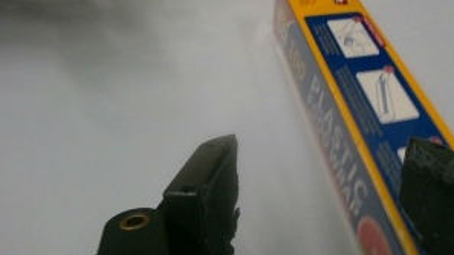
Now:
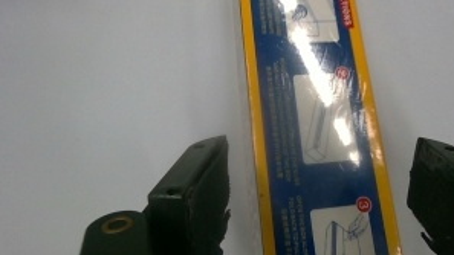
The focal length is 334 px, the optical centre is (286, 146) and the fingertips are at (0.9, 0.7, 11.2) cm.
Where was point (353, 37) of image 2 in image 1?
[388, 50]
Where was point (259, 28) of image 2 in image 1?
[323, 52]
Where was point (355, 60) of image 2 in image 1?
[394, 61]
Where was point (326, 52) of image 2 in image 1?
[372, 59]
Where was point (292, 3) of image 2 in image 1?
[341, 37]
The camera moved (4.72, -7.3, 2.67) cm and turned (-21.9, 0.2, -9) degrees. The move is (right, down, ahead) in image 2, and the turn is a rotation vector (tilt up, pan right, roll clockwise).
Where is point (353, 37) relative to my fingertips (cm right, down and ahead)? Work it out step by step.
Same point in image 1: (388, 50)
Lens distortion: small
Without the rotation = (388, 50) rotated by (21.9, -0.2, 9) degrees = (435, -90)
Parallax in y = -90 - 37 = -127 px
Pixels from centre = -90 - 146 = -236 px
Depth = (focal length * move down - pixels from centre * move ahead) / parallax = (334 * (-7.3) - (-236) * 2.67) / (-127) = (-2438.2 - (-630.12)) / (-127) = -1808.08 / (-127) = 14.2 cm
Right of the camera = (x - centre x) * depth / focal length = (353 - 286) * 14.2 / 334 = 2.8 cm
Down from the camera = (y - centre y) * depth / focal length = (37 - 146) * 14.2 / 334 = -4.6 cm
Offset = (right, down, depth) - fingertips = (2.8, -4.6, 14.2) - (0.9, 0.7, 11.2) = (1.9, -5.3, 3.0) cm
Between the fingers? no
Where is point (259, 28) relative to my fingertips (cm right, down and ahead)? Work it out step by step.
Same point in image 1: (323, 52)
Lens distortion: small
Without the rotation = (323, 52) rotated by (21.9, -0.2, 9) degrees = (358, -101)
Parallax in y = -101 - 28 = -129 px
Pixels from centre = -101 - 146 = -247 px
Depth = (focal length * move down - pixels from centre * move ahead) / parallax = (334 * (-7.3) - (-247) * 2.67) / (-129) = (-2438.2 - (-659.49)) / (-129) = -1778.71 / (-129) = 13.8 cm
Right of the camera = (x - centre x) * depth / focal length = (259 - 286) * 13.8 / 334 = -1.1 cm
Down from the camera = (y - centre y) * depth / focal length = (28 - 146) * 13.8 / 334 = -4.9 cm
Offset = (right, down, depth) - fingertips = (-1.1, -4.9, 13.8) - (0.9, 0.7, 11.2) = (-2.0, -5.6, 2.6) cm
Between the fingers? no
